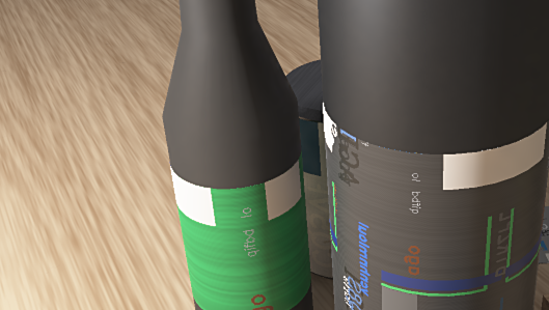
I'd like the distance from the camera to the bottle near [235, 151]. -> about 328 mm
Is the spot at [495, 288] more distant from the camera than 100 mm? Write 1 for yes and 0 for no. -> 1
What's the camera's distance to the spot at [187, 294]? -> about 457 mm
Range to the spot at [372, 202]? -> about 295 mm
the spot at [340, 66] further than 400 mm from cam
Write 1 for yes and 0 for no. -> 0
